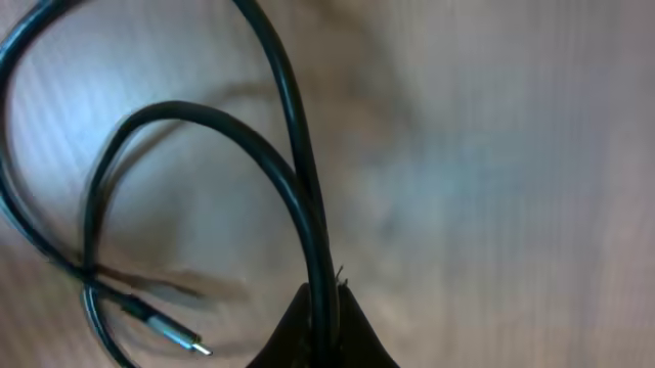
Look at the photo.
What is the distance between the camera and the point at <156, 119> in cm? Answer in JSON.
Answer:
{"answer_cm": 12.5}
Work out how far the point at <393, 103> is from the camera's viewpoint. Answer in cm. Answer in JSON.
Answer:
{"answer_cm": 12.8}
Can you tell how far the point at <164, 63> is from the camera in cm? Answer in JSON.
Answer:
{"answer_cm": 12.2}
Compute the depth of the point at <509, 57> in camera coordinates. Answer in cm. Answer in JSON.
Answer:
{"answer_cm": 12.4}
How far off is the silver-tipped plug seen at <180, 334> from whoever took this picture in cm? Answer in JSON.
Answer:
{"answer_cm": 16.0}
